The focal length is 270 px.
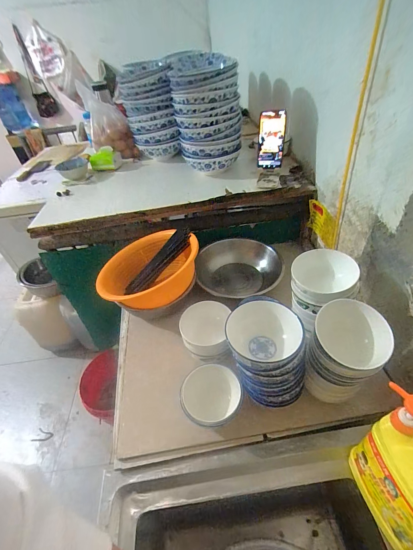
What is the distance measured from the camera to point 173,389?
25.22 inches

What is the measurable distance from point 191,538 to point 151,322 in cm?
50.8

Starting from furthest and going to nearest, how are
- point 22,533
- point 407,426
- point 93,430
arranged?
point 93,430
point 407,426
point 22,533

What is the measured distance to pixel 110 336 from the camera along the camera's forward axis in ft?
4.064

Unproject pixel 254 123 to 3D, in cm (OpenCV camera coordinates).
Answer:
(29.0, -92.3, 166.0)

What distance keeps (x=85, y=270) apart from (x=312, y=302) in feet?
2.613

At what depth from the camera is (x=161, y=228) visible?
2.970 feet

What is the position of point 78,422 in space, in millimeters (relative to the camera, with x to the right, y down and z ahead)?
(-639, 739, 1368)

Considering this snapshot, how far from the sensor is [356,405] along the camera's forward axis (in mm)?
546

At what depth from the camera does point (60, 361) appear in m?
1.628

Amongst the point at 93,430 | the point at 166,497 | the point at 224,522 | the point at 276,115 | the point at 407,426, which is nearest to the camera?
the point at 407,426

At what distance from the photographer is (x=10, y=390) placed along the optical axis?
1.570 meters

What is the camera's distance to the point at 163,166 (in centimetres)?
108.6

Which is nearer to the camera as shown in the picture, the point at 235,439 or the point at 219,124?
the point at 235,439

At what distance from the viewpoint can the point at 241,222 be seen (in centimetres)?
95.6

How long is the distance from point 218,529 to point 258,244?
2.487 ft

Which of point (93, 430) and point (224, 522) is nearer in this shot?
point (224, 522)

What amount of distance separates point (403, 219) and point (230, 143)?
0.579 metres

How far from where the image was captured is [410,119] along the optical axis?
47.0 cm

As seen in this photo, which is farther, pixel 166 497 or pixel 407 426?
pixel 166 497

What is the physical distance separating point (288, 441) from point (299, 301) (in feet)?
0.925

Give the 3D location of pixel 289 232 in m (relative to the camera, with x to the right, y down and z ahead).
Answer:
(0.297, -0.151, 0.979)

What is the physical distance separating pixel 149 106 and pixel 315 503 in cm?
129.9
